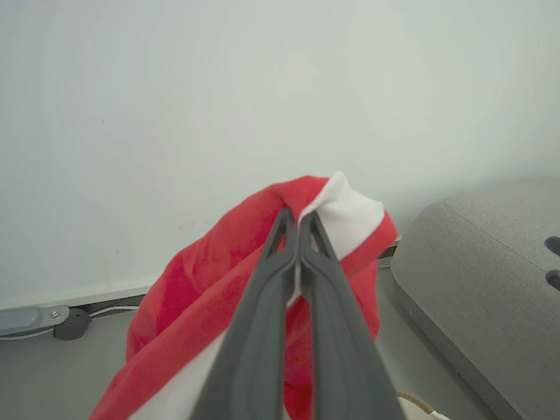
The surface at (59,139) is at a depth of 350 mm.
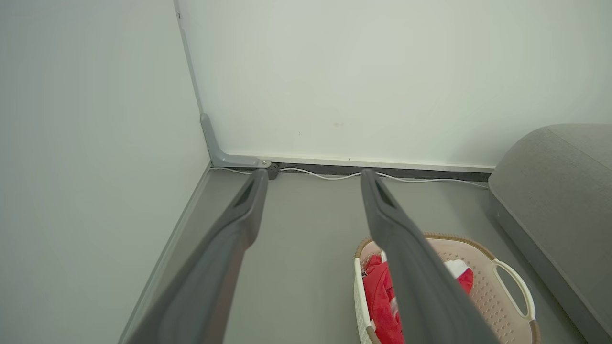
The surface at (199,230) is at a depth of 553 mm.
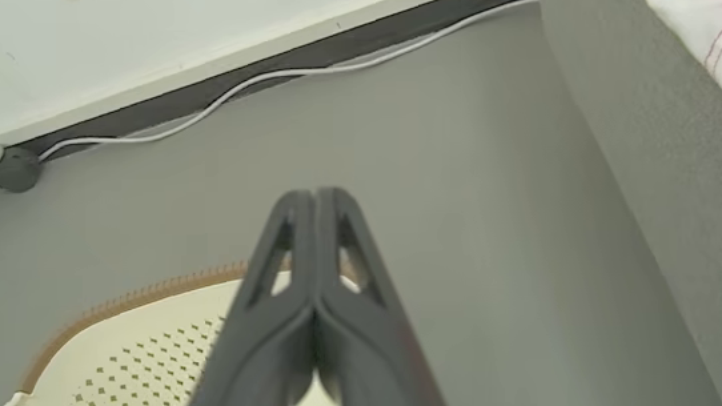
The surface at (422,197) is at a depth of 570 mm.
